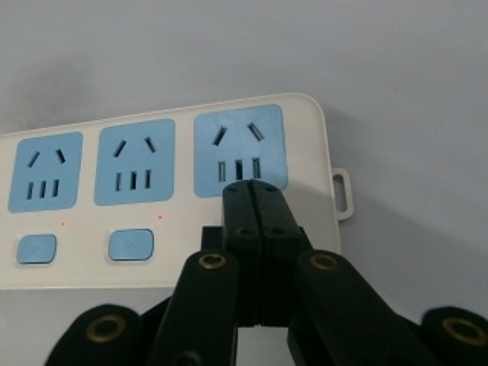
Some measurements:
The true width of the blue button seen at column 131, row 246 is 11 mm.
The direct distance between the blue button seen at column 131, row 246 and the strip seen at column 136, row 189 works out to 21 mm.
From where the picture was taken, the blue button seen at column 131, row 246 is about 122 mm away.
